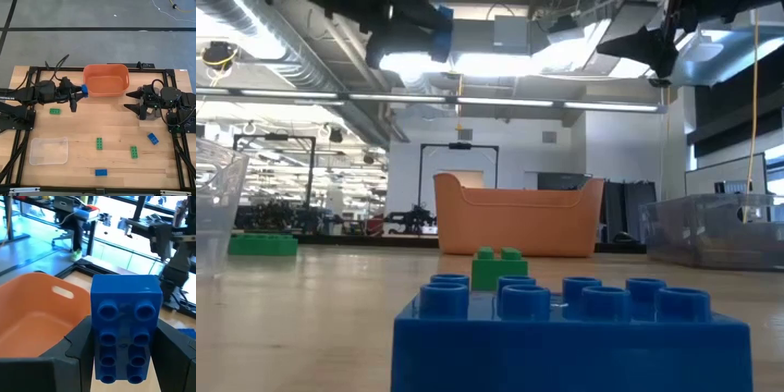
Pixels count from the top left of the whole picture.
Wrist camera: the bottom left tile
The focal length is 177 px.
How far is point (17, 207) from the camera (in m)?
3.912
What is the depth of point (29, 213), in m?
3.833
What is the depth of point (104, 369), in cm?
10.1
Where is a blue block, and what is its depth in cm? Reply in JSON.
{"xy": [125, 329], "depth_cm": 8.8}
